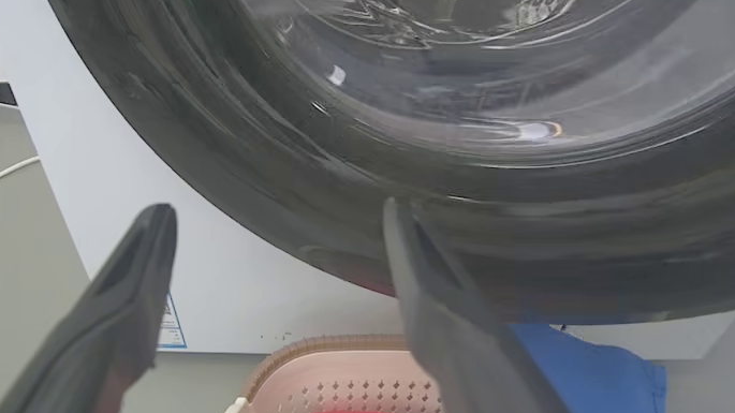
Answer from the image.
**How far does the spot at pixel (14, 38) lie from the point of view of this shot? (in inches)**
The spot at pixel (14, 38) sits about 12.1 in away.

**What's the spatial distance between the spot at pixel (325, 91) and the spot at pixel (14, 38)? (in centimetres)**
Approximately 20.5 cm.

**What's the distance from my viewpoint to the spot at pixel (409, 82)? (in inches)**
About 14.5 in.

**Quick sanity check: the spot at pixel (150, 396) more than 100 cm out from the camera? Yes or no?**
No

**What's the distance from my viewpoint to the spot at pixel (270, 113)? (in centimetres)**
It's about 33.0 cm away.

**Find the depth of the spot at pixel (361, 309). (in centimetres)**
49.8 cm or so.

